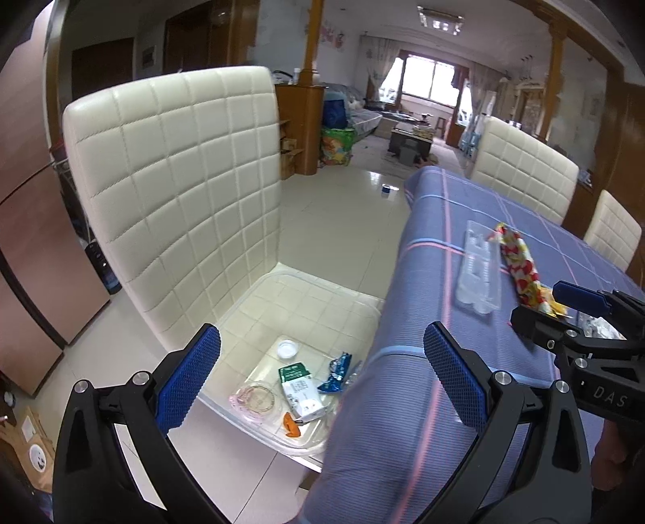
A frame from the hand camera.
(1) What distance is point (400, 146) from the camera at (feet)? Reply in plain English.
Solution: The camera is 9.4 feet from point (400, 146).
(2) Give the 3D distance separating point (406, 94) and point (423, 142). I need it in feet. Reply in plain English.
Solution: About 9.8 feet, straight-line.
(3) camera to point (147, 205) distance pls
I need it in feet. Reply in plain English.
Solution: Roughly 0.8 feet from the viewpoint.
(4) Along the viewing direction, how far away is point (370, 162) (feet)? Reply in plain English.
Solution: 9.2 feet or so.
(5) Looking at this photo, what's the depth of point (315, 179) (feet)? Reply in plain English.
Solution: Roughly 7.2 feet from the viewpoint.
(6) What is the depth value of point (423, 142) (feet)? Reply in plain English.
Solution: 9.0 feet or so.
